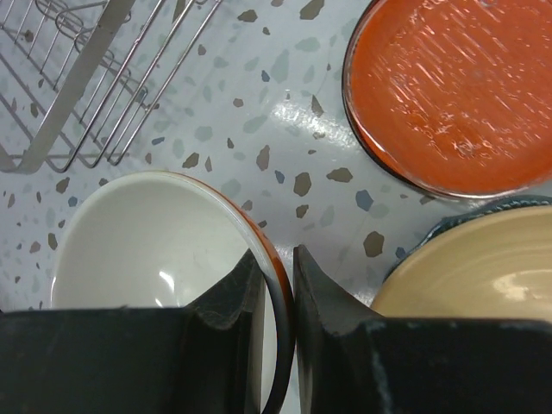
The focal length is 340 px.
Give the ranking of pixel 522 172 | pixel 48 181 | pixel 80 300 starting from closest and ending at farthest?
pixel 80 300 → pixel 522 172 → pixel 48 181

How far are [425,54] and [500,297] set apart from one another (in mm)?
152

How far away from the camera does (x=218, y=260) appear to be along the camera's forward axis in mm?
172

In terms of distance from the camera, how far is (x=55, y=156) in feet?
1.270

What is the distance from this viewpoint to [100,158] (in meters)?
0.358

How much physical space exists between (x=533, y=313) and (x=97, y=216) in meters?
0.218

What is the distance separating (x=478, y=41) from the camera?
202 millimetres

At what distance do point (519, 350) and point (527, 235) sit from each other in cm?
16.9

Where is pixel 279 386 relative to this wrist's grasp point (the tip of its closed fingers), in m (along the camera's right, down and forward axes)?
(0.000, 0.041, -0.036)

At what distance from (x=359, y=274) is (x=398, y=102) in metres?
0.122

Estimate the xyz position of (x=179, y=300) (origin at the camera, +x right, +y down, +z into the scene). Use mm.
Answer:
(-54, 46, 177)

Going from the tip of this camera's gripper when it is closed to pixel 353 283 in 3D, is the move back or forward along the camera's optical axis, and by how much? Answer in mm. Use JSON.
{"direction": "forward", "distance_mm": 101}

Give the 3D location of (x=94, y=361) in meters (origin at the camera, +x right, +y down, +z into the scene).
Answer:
(-0.017, 0.014, 0.031)

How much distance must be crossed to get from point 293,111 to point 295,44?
5.4 cm

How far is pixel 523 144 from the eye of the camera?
0.190 meters

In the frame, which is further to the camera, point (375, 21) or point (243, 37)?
point (243, 37)

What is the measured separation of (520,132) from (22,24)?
53.9cm

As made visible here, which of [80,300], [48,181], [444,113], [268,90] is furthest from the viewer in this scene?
[48,181]

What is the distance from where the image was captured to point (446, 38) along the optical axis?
20.9cm

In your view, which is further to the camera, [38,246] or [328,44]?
[38,246]

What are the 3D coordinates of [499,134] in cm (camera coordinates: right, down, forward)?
(12.7, -4.6, 19.7)

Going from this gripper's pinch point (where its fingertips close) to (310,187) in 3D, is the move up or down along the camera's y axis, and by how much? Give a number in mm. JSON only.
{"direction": "up", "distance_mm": 37}

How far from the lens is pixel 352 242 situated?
25.1cm

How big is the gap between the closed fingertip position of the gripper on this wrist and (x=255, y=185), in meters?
0.142

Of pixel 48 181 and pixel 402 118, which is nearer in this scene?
pixel 402 118

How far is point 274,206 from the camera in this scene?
0.906 feet

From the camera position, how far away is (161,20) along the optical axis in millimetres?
325
